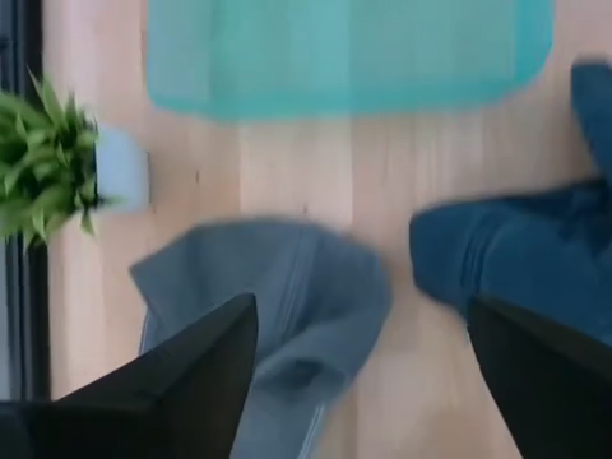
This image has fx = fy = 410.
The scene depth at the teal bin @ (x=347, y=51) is 31.8 cm.
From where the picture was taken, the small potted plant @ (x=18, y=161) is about 25.0 cm away.
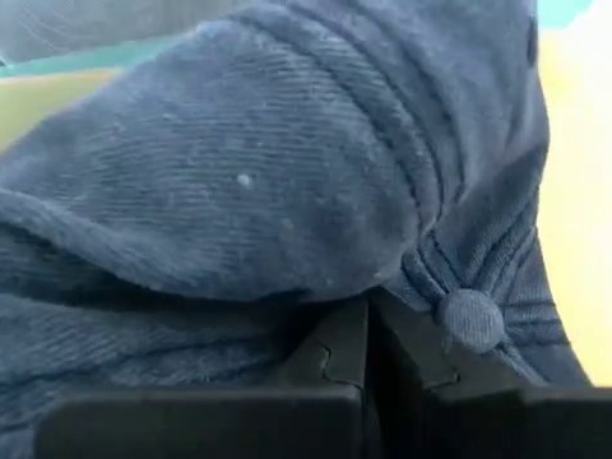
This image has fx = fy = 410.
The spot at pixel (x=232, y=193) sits 7.5 cm from the camera.
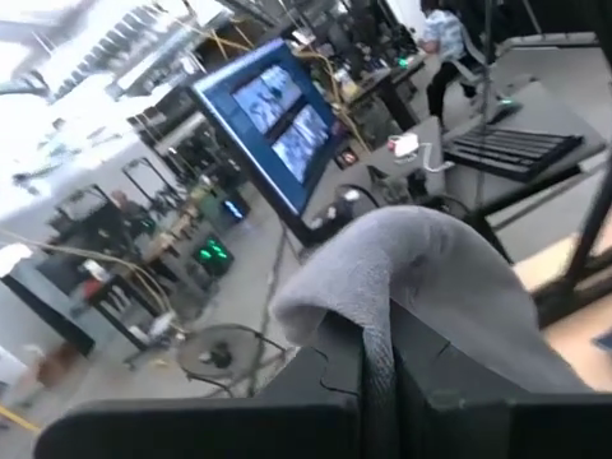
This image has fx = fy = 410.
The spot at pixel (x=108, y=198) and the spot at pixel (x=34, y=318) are 173.4 cm apart.
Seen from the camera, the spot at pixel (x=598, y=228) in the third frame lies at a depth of 59.4 cm.
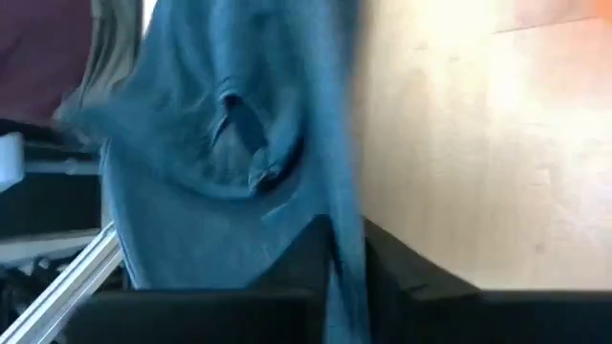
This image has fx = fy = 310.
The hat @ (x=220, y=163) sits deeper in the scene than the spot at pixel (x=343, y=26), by 2.2 cm.
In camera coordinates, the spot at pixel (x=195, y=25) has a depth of 17.0 cm.
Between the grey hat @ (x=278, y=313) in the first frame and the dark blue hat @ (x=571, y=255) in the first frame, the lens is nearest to the dark blue hat.
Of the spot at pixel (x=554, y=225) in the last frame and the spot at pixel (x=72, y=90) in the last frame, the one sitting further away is the spot at pixel (x=72, y=90) in the last frame.
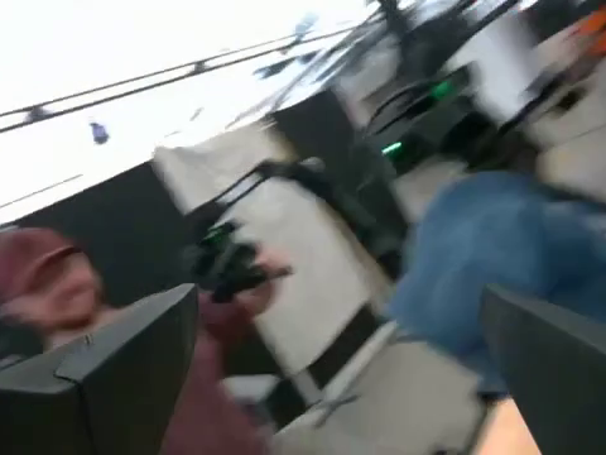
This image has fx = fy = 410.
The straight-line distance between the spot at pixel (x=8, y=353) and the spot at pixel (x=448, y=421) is 190.5 cm.
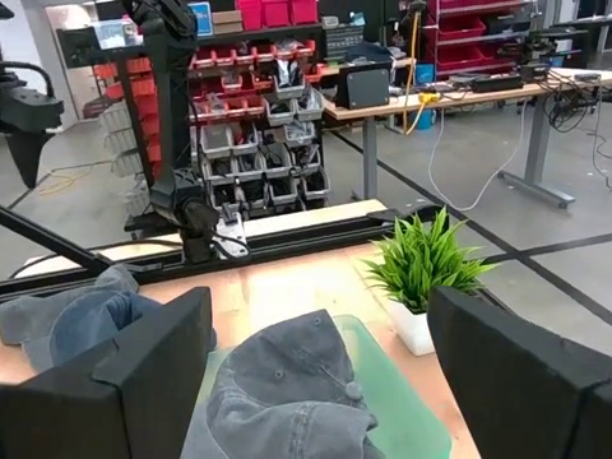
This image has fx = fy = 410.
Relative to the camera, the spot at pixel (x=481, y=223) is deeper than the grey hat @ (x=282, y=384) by 235.9 cm.
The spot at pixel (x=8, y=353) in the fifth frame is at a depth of 171.2 cm.
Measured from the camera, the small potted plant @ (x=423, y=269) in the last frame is 44.1 cm away.
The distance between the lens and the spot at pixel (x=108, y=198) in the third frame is 525.9 cm.
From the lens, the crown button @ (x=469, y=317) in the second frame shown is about 9.8 cm away.
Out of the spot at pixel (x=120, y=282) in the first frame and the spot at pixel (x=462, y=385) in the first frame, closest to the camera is the spot at pixel (x=462, y=385) in the first frame.
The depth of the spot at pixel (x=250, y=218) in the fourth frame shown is 15.1 cm.
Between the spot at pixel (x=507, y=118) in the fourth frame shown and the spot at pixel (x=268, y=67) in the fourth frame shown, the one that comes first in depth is the spot at pixel (x=507, y=118) in the fourth frame shown.
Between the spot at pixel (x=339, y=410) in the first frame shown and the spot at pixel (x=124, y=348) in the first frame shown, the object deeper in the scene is the spot at pixel (x=124, y=348) in the first frame shown.
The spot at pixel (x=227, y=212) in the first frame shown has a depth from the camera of 34.7 cm.
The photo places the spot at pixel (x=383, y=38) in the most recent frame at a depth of 485.2 cm.
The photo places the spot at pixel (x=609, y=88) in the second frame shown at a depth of 20.5 cm.
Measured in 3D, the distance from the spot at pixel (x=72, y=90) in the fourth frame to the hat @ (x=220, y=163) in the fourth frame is 67.3 cm.
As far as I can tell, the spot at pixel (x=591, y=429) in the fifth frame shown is 7.1 cm from the camera.
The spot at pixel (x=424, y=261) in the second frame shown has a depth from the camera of 10.3 cm.
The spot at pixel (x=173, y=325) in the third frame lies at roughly 471.2 cm from the camera.
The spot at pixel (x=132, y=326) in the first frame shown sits 37.5 cm from the camera.
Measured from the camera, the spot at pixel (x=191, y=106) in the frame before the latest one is 332.6 cm away.
